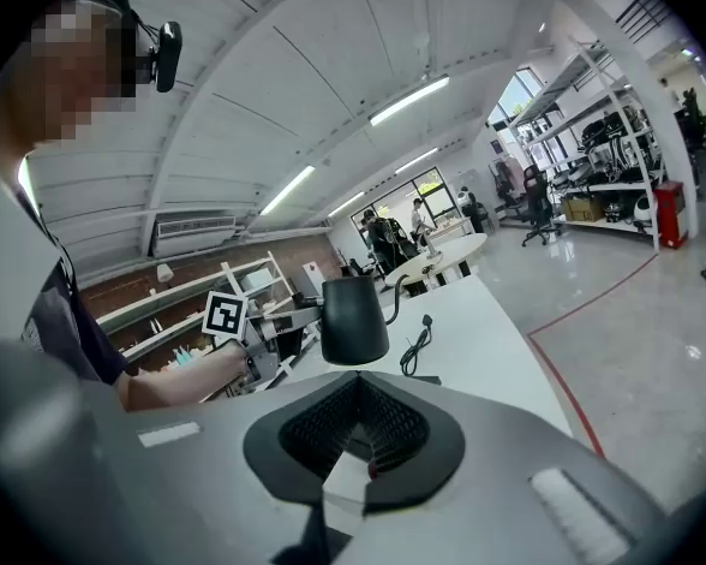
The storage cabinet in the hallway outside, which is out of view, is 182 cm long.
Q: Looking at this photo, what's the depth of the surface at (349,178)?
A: 13.5 ft.
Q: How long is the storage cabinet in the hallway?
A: 182 cm
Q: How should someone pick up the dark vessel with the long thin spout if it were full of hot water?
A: Hold it by the handle and keep it level so nothing spills from the spout.
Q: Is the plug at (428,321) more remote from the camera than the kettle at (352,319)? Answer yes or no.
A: Yes.
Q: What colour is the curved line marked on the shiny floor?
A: Red
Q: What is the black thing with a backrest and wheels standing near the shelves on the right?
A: Chair
